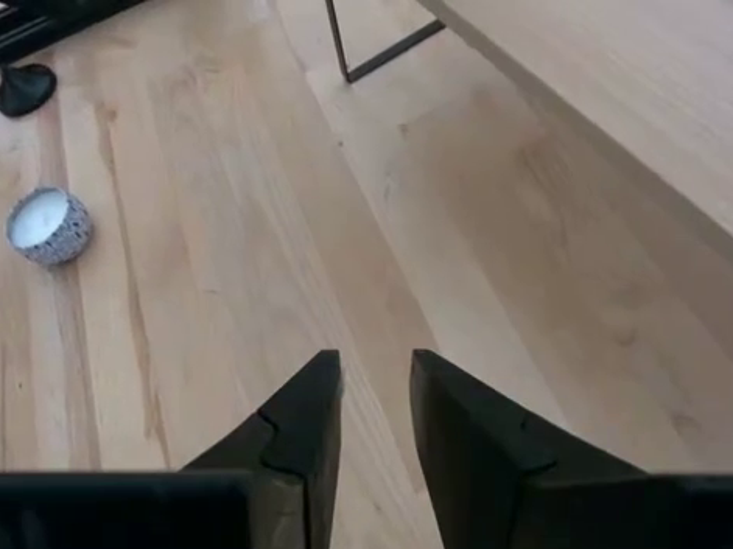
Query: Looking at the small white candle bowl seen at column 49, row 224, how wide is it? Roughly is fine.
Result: Approximately 3 inches
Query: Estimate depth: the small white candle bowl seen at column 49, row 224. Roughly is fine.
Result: Approximately 15 inches
